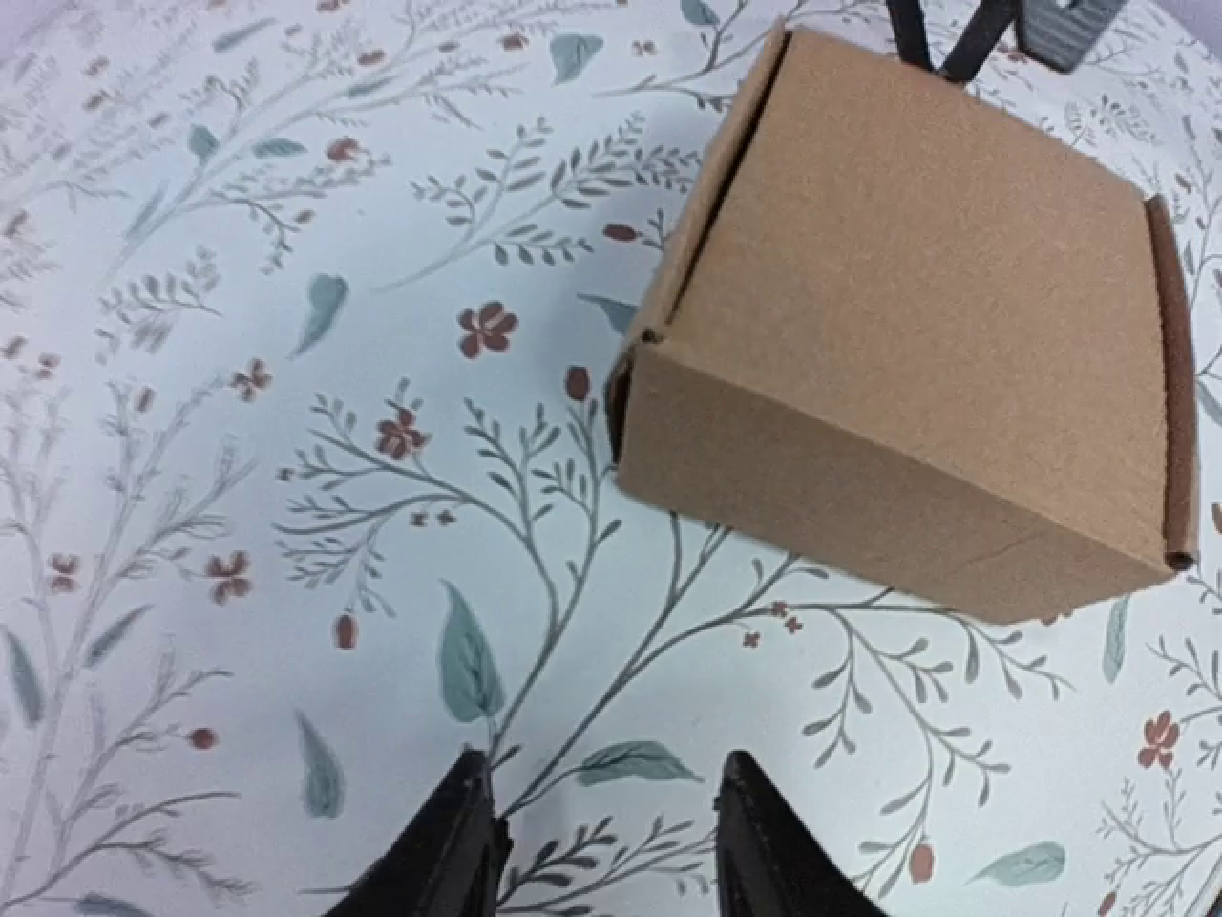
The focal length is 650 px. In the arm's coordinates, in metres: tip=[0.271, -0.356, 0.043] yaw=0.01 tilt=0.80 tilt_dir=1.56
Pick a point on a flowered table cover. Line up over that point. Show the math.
Flowered table cover: at (329, 247)
Going straight down, the gripper lands at: (602, 757)
Error right in the image ≈ -0.083 m
Error up in the image ≈ 0.135 m
Image right, in the arm's axes = (cos(yaw), sin(yaw)) = (cos(0.01), sin(0.01)) = (1.000, 0.010)
Image up, in the arm's axes = (-sin(yaw), cos(yaw)) = (-0.010, 1.000)
Move = error right × image right + error up × image up = -0.083 × (1.000, 0.010) + 0.135 × (-0.010, 1.000) = (-0.084, 0.134) m
Goal = tip + move = (0.271, -0.356) + (-0.084, 0.134) = (0.187, -0.222) m
Distance to move = √((-0.084)² + 0.134²) = 0.158 m
Lined up to begin with (within 0.02 m)? 0.158 ≥ 0.02, so no
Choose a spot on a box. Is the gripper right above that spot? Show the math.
Box: at (905, 363)
Going straight down, the gripper lands at: (602, 757)
Error right in the image ≈ 0.047 m
Error up in the image ≈ 0.064 m
Image right, in the arm's axes = (cos(yaw), sin(yaw)) = (cos(0.01), sin(0.01)) = (1.000, 0.010)
Image up, in the arm's axes = (-sin(yaw), cos(yaw)) = (-0.010, 1.000)
Move = error right × image right + error up × image up = 0.047 × (1.000, 0.010) + 0.064 × (-0.010, 1.000) = (0.046, 0.064) m
Goal = tip + move = (0.271, -0.356) + (0.046, 0.064) = (0.317, -0.292) m
Distance to move = √(0.046² + 0.064²) = 0.079 m
Lined up (within 0.02 m)? 0.079 ≥ 0.02, so no
